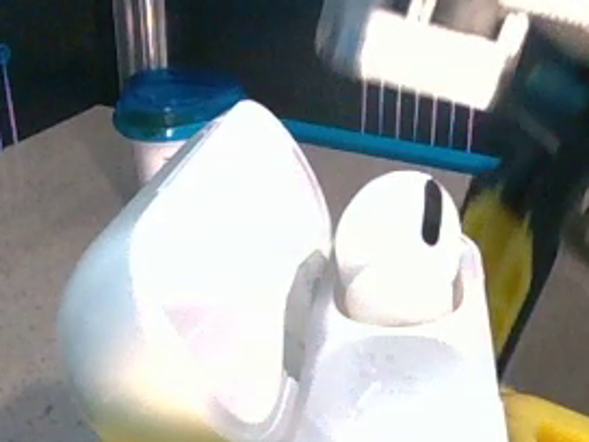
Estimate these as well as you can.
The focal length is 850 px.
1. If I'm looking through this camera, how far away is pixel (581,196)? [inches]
~6.8 in.
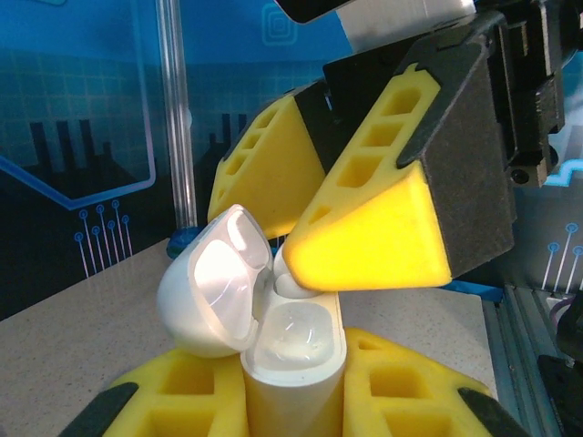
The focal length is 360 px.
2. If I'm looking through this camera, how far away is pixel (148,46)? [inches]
~29.6 in.
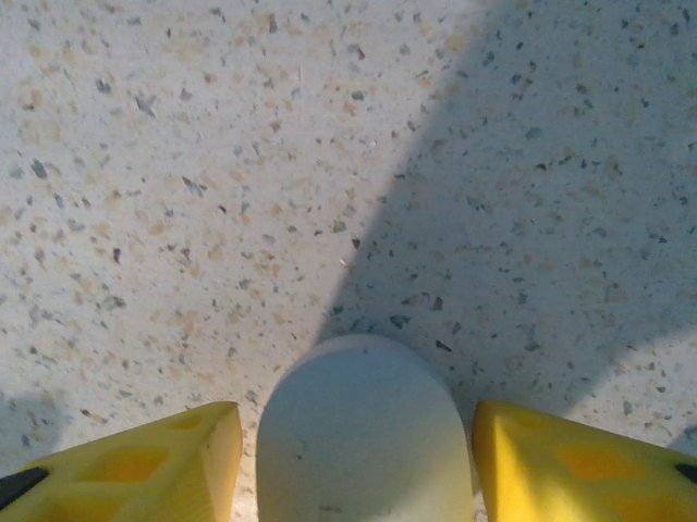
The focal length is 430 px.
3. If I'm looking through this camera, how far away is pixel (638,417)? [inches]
~3.9 in.
